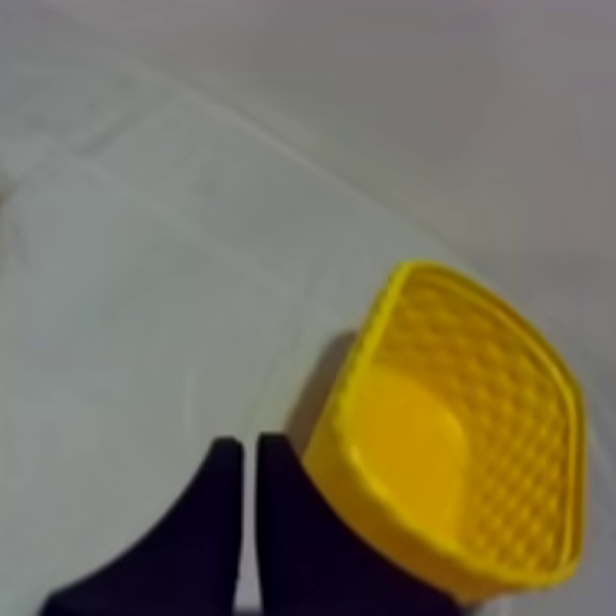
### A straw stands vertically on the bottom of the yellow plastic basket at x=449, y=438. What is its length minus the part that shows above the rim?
~10.1 cm

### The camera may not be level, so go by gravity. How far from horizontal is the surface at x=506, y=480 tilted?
~71°

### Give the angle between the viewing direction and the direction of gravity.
~49°

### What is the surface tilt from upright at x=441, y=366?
~12°

